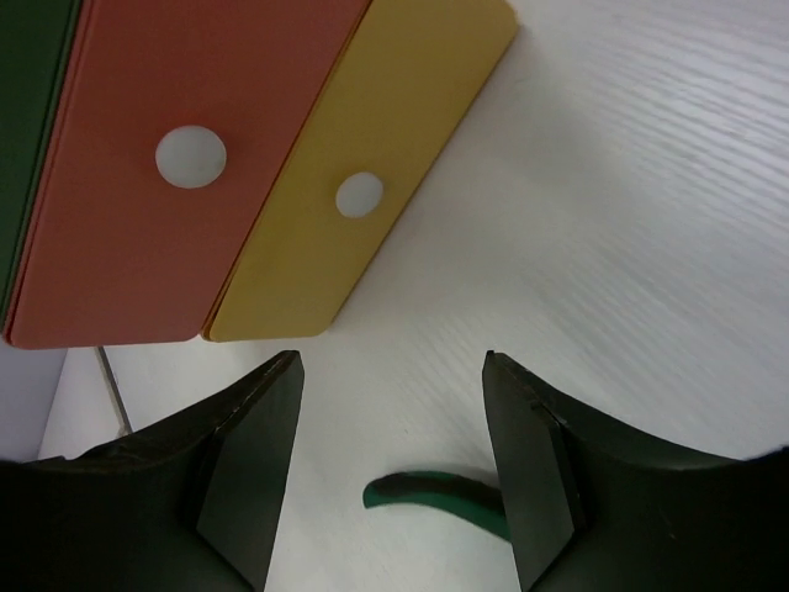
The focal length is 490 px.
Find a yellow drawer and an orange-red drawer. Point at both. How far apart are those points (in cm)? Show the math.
Yellow drawer: at (421, 58), depth ~ 18.1 cm
Orange-red drawer: at (130, 253), depth ~ 16.8 cm
Offset across the image ~ 12.6 cm
Depth offset = 18.1 - 16.8 = 1.3 cm
Total distance = sqrt(offset across the image**2 + depth offset**2) = sqrt(12.6**2 + 1.3**2) = 12.7 cm
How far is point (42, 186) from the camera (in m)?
0.138
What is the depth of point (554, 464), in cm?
7.9
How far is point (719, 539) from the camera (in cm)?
4.4
